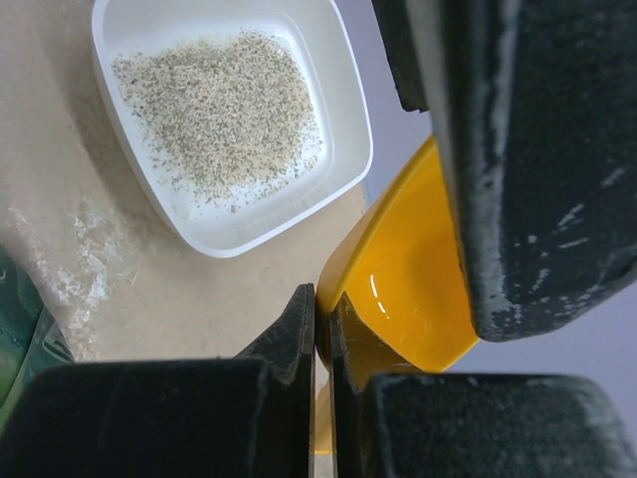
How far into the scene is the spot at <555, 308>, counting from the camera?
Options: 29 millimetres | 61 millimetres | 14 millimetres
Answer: 61 millimetres
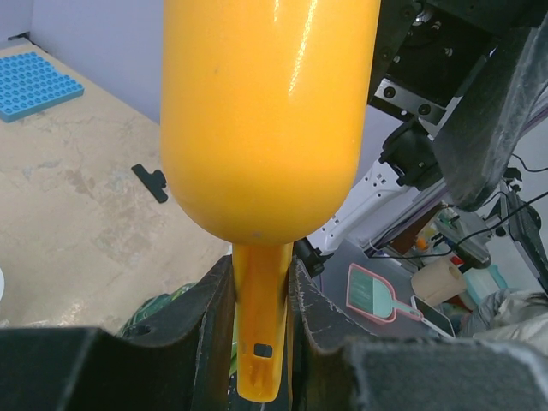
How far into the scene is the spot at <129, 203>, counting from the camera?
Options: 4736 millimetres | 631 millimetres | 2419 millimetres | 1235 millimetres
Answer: 631 millimetres
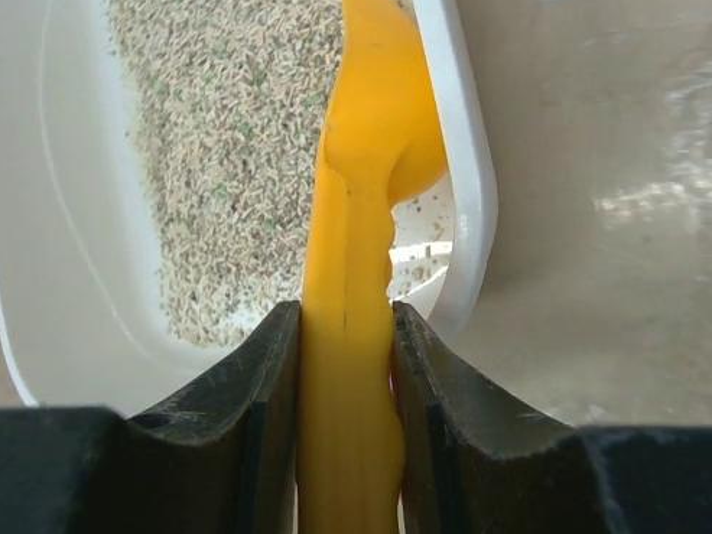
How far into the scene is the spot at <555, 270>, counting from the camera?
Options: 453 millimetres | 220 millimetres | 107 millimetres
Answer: 220 millimetres
